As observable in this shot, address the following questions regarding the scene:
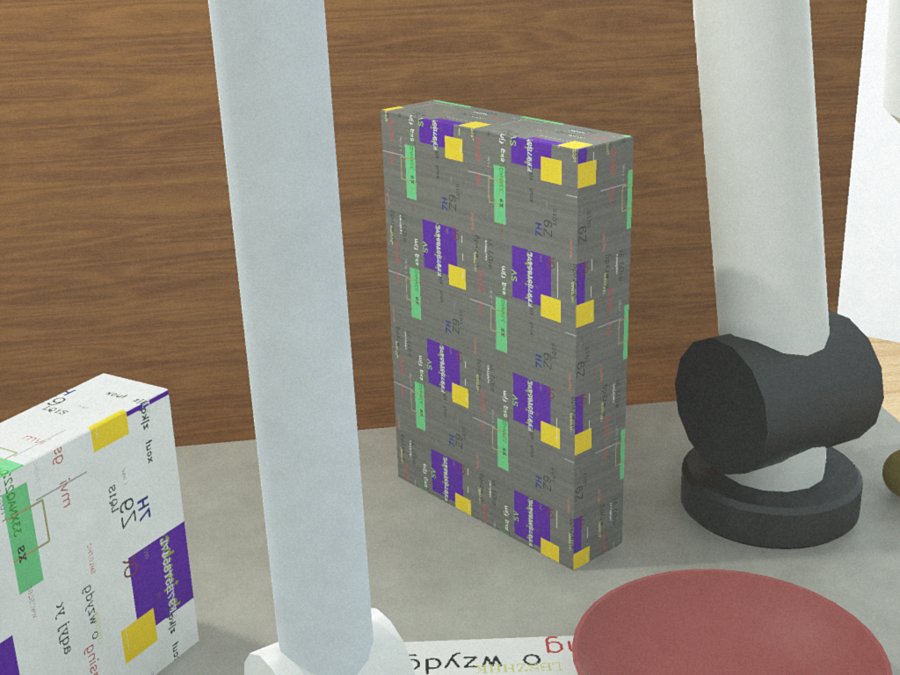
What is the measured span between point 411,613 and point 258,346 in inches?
15.68

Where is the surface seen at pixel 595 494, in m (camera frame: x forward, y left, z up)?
(0.877, -0.105, -0.113)

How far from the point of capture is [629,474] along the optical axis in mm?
1019

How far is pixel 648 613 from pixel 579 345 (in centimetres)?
18.2

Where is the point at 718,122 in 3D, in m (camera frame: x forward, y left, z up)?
(0.865, -0.191, 0.153)

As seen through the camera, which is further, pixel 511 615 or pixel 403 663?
pixel 511 615

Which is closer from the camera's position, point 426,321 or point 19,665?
point 19,665

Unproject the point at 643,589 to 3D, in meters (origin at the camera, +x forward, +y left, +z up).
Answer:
(0.802, -0.128, -0.166)

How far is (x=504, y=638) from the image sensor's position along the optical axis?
809 mm

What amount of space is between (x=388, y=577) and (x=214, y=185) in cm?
40.7

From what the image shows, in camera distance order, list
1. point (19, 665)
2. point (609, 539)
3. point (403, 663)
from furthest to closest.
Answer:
1. point (609, 539)
2. point (19, 665)
3. point (403, 663)

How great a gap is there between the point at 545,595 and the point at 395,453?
252 mm

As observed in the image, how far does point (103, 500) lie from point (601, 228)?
1.179 feet

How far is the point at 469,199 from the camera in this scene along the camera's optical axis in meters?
0.86

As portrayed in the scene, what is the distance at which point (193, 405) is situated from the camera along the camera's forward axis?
1159 mm

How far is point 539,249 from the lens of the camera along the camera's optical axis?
32.30 inches

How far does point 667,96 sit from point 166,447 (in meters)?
0.60

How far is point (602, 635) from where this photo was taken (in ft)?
2.52

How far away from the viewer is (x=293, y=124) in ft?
1.51

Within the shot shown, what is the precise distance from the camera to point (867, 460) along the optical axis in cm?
103.1

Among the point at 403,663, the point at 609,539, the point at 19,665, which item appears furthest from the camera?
the point at 609,539

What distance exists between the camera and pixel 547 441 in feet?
2.84

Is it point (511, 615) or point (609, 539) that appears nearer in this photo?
point (511, 615)
